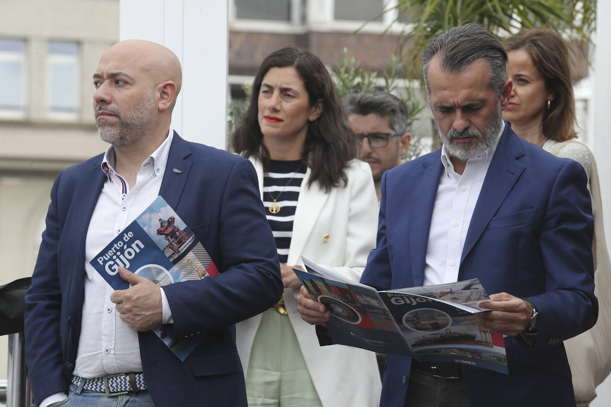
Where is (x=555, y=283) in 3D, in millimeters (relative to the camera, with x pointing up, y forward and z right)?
(-242, 4305, 753)

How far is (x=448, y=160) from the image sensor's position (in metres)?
4.92

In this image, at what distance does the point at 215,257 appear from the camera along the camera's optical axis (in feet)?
16.3

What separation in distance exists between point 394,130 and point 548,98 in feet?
9.26

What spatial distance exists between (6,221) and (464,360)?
174 inches

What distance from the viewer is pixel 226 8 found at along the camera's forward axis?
310 inches

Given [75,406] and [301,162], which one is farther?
[301,162]

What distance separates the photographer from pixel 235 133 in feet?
24.3

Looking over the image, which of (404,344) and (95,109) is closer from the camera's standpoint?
(404,344)

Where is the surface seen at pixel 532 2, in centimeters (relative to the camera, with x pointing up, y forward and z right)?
(168, 1194, 189)

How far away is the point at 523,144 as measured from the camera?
187 inches

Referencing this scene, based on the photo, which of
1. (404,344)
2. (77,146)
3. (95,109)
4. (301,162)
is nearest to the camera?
(404,344)

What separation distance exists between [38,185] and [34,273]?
3.12m

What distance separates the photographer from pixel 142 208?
4902 mm

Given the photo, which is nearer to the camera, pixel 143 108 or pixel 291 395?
pixel 143 108

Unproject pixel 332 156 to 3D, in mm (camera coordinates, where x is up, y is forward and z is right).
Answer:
(226, 6898, 132)

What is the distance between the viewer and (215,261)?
4961mm

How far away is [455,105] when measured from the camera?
183 inches

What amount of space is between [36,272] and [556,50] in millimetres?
2833

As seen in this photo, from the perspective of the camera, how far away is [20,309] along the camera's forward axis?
584cm

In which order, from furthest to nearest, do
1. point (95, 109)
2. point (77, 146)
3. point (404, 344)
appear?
point (77, 146), point (95, 109), point (404, 344)

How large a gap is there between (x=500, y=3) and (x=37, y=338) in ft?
25.0

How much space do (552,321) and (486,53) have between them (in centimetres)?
100
